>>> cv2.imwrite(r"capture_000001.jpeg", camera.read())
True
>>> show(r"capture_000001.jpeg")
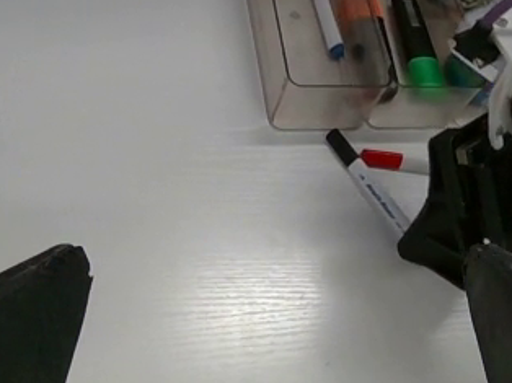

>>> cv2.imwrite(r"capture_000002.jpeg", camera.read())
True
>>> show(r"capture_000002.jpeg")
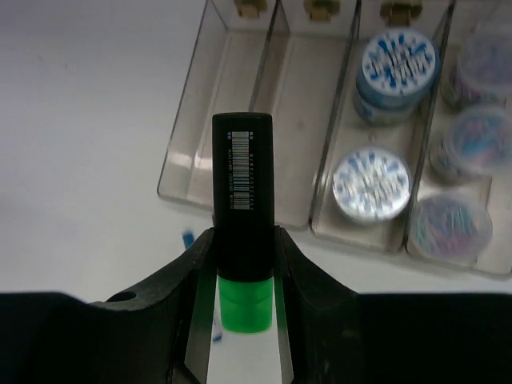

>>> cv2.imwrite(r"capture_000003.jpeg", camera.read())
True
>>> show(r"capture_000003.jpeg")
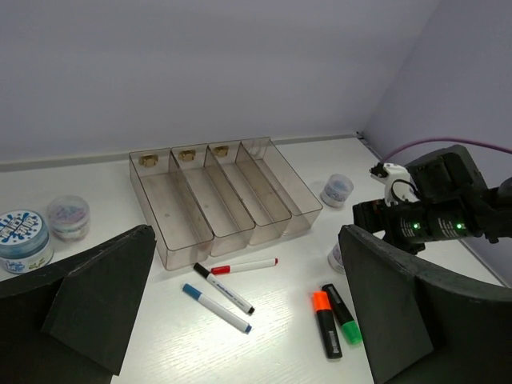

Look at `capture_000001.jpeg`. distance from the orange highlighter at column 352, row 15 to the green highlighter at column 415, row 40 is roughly 61 mm
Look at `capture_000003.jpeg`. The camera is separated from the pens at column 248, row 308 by 488 mm.
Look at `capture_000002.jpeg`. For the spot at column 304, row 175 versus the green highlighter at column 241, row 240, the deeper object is the spot at column 304, row 175.
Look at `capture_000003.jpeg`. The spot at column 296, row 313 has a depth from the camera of 511 mm.
